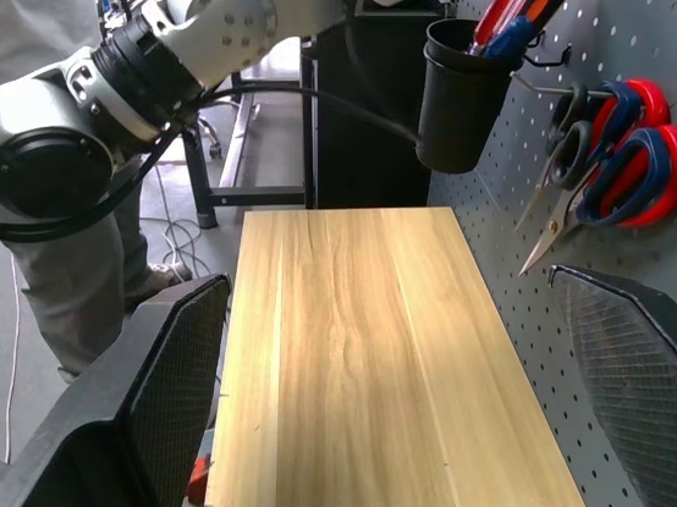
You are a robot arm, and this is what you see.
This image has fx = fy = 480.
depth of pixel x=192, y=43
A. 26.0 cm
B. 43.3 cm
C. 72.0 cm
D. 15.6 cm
A.
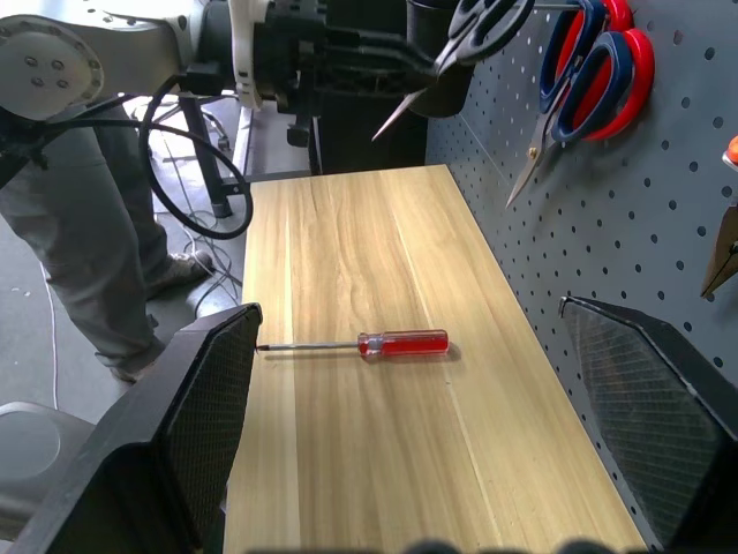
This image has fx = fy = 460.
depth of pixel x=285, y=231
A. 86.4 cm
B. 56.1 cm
B.
